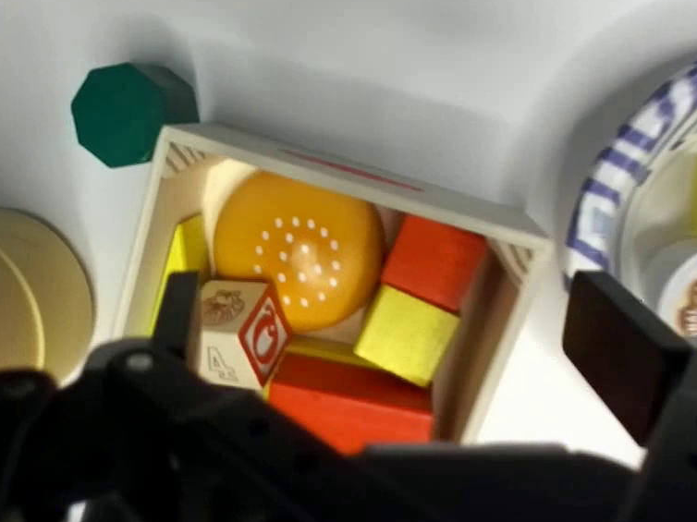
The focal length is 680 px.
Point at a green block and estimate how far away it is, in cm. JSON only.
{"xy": [134, 99], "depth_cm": 24.3}
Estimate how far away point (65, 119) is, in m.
0.30
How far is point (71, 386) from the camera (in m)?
0.12
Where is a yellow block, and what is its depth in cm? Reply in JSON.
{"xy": [409, 328], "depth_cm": 24.4}
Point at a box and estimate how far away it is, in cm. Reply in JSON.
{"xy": [208, 154], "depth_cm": 24.5}
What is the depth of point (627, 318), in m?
0.13
